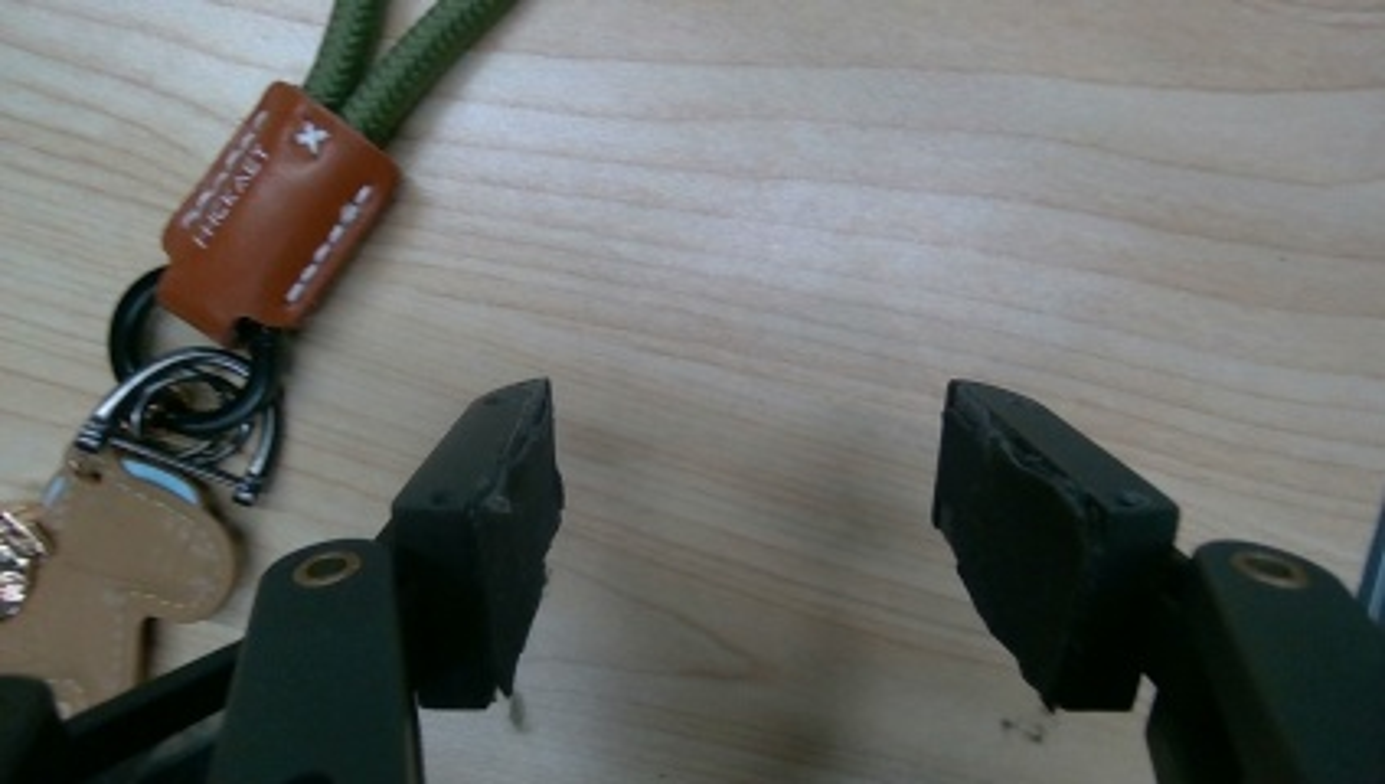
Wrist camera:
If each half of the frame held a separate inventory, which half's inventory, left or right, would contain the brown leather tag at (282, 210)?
Left
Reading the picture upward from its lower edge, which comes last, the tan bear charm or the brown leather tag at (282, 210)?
The brown leather tag
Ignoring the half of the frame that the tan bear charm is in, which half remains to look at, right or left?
Right
